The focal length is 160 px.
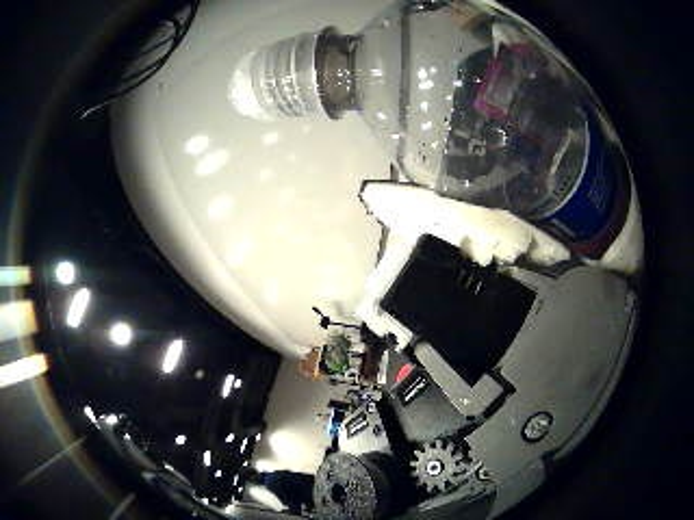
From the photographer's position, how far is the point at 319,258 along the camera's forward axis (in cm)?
88.2

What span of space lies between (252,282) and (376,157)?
4.477 ft

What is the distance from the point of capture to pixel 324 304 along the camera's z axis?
1.293m

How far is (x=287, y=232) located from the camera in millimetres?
796

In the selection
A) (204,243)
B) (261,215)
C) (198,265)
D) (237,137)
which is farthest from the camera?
(198,265)

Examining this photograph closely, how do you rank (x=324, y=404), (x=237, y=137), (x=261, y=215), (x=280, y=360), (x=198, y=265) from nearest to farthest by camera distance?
(x=237, y=137)
(x=261, y=215)
(x=198, y=265)
(x=324, y=404)
(x=280, y=360)

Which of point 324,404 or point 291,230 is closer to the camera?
point 291,230

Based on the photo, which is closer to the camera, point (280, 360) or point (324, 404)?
point (324, 404)

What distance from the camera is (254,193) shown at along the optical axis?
65.9cm

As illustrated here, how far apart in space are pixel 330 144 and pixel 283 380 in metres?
7.413

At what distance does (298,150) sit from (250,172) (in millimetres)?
249

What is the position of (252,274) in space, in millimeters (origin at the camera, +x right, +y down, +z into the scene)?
(-720, 141, 1210)

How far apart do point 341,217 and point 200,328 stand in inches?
172.90

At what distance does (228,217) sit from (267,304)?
1.088 m

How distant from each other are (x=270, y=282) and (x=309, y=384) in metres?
5.937

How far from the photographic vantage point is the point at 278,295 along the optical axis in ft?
4.491

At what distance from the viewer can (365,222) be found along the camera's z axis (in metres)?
0.651

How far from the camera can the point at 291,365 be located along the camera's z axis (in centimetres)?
565.4

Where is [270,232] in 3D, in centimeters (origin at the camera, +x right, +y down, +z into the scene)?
(-38.6, -12.5, 82.4)

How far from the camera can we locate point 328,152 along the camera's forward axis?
1.572 feet

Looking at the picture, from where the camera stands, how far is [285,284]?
3.923ft

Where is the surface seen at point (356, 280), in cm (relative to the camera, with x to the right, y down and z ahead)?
(8.2, 14.1, 95.0)

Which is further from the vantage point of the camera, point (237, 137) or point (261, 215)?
point (261, 215)
